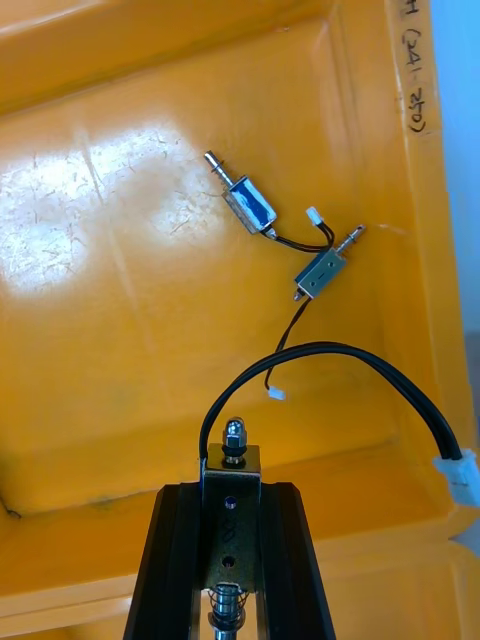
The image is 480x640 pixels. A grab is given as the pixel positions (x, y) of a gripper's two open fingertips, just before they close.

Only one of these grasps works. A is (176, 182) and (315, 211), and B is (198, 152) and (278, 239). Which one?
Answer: B

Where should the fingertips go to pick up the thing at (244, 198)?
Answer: [[214, 218], [269, 173]]

